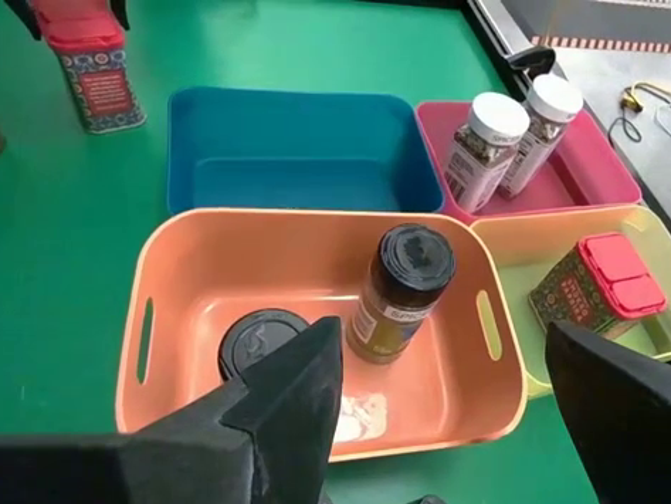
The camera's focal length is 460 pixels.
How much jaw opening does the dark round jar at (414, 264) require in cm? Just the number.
3.9
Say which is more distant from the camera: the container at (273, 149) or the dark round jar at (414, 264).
container
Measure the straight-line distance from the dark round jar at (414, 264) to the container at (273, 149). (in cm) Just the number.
21.4
